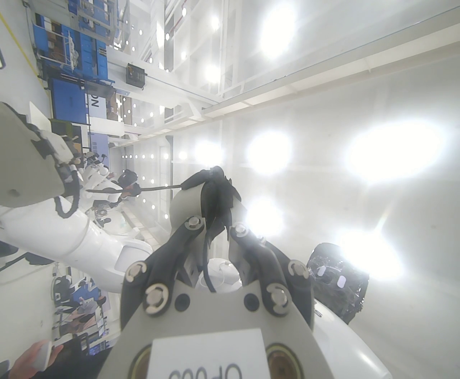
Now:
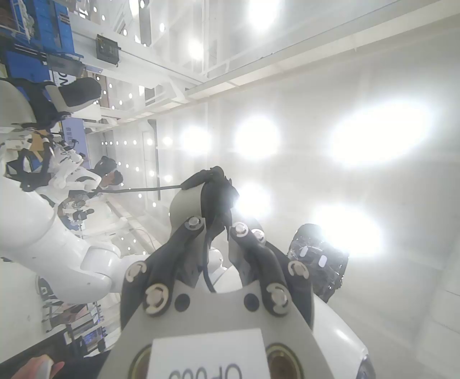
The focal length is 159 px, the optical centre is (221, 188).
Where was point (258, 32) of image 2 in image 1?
[273, 56]
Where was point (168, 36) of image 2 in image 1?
[188, 63]
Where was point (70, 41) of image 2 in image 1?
[105, 69]
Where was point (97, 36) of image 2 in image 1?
[127, 64]
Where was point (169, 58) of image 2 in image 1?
[189, 81]
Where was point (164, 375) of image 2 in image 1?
on the gripper
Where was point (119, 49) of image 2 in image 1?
[145, 75]
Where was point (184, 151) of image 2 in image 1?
[198, 165]
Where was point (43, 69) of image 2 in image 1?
[80, 93]
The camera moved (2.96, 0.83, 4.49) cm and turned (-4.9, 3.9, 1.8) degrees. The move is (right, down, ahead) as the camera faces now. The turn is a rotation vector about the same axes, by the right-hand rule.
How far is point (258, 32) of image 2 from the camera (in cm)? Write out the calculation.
In image 1: (273, 56)
Lens distortion: small
With the camera's turn undone = (273, 56) rotated by (4.9, -3.9, -1.8) degrees = (260, 33)
Disparity in x = 260 - 258 = 2 px, too small to triangulate
Depth ≈ 371.2 cm
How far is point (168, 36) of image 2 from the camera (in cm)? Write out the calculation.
In image 1: (188, 63)
Lens distortion: small
With the camera's turn undone = (188, 63) rotated by (4.9, -3.9, -1.8) degrees = (169, 38)
Disparity in y = 38 - 36 = 2 px, too small to triangulate
Depth ≈ 480.7 cm
